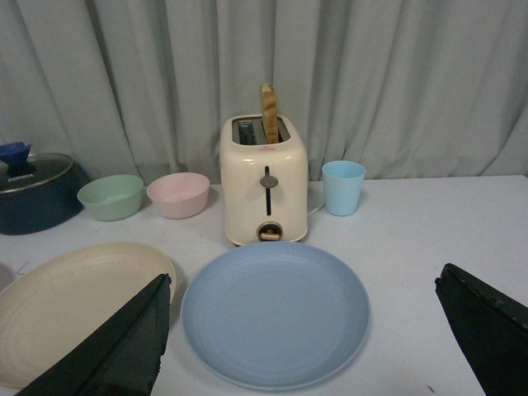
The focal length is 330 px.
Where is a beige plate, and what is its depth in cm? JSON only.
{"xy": [75, 306], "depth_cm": 42.7}
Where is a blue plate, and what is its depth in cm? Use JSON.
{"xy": [274, 313], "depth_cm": 40.7}
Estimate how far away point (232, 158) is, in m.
0.452
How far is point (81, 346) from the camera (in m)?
0.068
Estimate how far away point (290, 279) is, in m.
0.457
